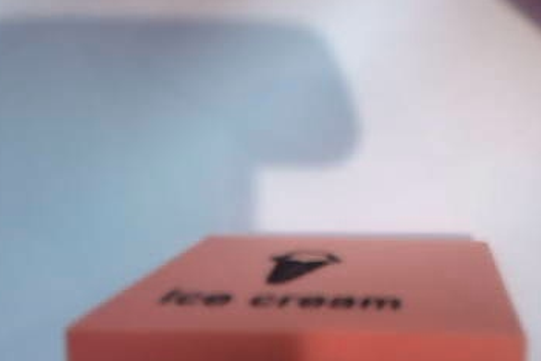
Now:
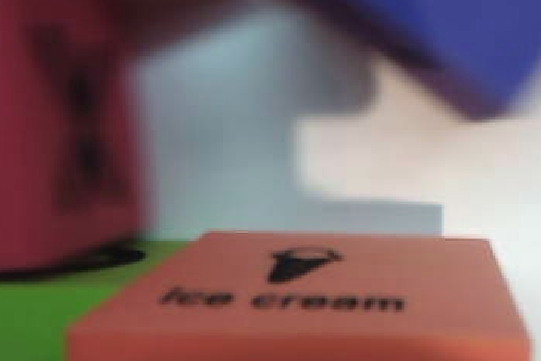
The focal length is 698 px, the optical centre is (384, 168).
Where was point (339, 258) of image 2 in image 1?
moved
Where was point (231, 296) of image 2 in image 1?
on the gripper
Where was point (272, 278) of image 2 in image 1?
on the gripper
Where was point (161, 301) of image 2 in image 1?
on the gripper
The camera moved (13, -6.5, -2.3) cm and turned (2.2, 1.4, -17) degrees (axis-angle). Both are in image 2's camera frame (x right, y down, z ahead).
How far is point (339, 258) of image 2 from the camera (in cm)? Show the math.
Match in image 1: it moved, so can't triangulate
Depth by eye ≈ 10.6 cm
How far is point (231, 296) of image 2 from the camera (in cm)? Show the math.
Match in image 1: it moves with the camera, so can't triangulate
Depth by eye ≈ 8.6 cm
